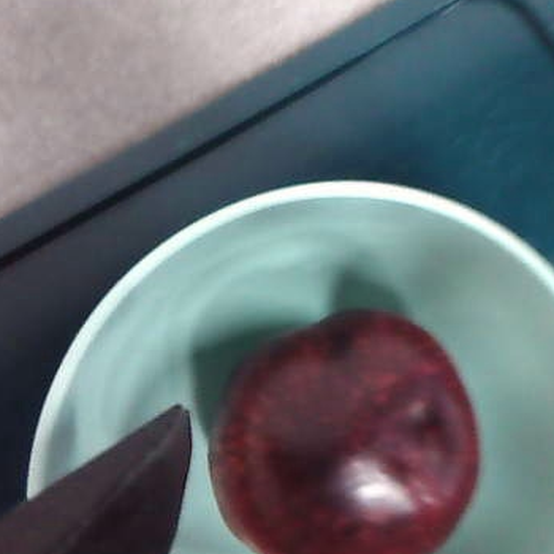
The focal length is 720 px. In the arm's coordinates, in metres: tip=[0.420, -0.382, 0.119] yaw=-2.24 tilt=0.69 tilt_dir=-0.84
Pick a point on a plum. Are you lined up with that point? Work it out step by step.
Plum: pixel (344, 445)
Spot straight below the gripper: (369, 433)
Offset right in the picture: about -0.005 m
Offset up in the picture: about -0.002 m
Picture right, in the arm's axes = (cos(yaw), sin(yaw)) = (cos(-2.24), sin(-2.24)) = (-0.620, -0.784)
Picture up, in the arm's axes = (-sin(yaw), cos(yaw)) = (0.784, -0.620)
Move = offset right * picture right + offset up * picture up = -0.005 * (-0.620, -0.784) + (-0.002) * (0.784, -0.620) = (0.002, 0.005) m
Goal = tip + move = (0.420, -0.382) + (0.002, 0.005) = (0.422, -0.377) m
Distance to move = sqrt(0.002^2 + 0.005^2) = 0.005 m
Lined up (within 0.02 m)? 0.005 < 0.02, so yes
